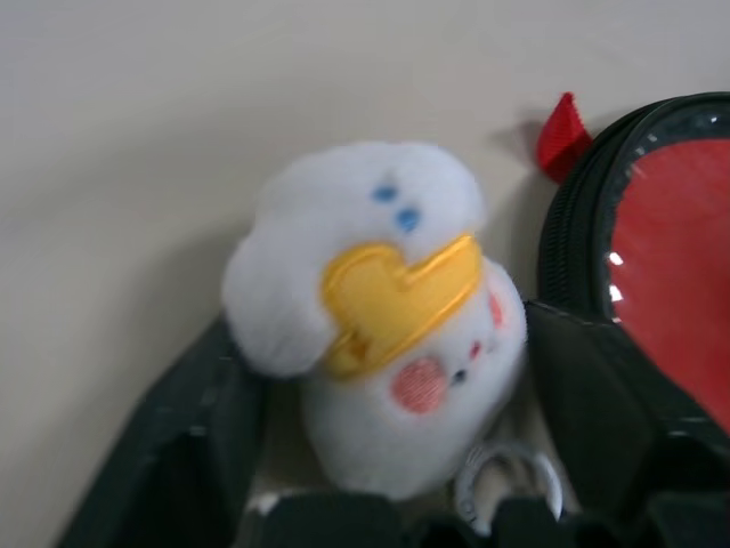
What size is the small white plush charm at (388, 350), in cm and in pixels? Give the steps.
Real size ≈ 6.7 cm
Edges: (315, 154), (439, 485)
Size in pixels = √((439 − 315)² + (485 − 154)²) = 353 px
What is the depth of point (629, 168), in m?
0.126
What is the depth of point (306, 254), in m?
0.076
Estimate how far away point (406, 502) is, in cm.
9.0
